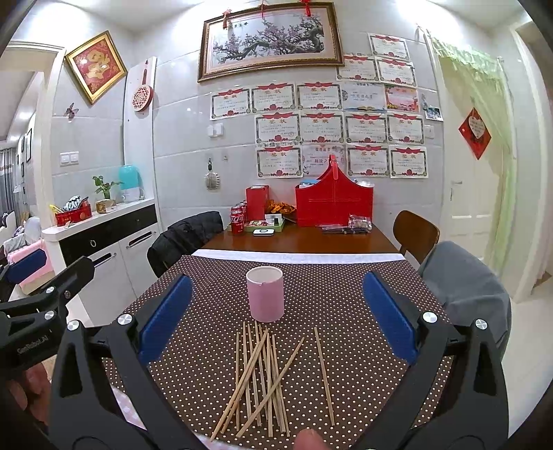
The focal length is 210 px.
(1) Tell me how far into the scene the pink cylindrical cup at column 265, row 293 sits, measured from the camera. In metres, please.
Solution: Close to 0.415 m.
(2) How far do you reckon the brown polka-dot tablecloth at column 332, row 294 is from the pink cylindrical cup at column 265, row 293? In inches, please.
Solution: Just about 8.0 in.
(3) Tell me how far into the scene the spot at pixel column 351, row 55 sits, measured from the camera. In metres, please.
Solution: Its depth is about 1.008 m.
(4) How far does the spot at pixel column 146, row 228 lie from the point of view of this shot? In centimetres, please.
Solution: It's 133.3 cm away.
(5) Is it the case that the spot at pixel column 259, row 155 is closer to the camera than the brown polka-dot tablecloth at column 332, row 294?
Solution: No.
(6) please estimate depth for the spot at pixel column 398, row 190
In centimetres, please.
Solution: Somewhere near 116.7 cm.
